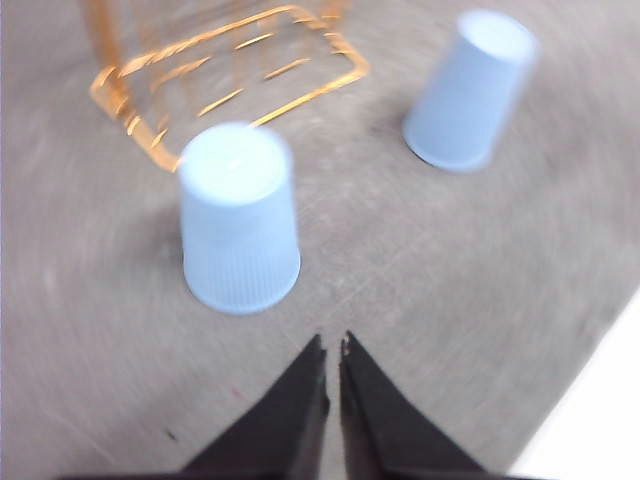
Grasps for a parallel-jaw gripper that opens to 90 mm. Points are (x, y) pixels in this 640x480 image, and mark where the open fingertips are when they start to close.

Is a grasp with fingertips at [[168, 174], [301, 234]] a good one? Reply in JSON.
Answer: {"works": true}

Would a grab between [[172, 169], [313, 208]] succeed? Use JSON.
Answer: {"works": true}

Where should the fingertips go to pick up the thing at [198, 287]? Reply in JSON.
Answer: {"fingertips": [[163, 214], [308, 202]]}

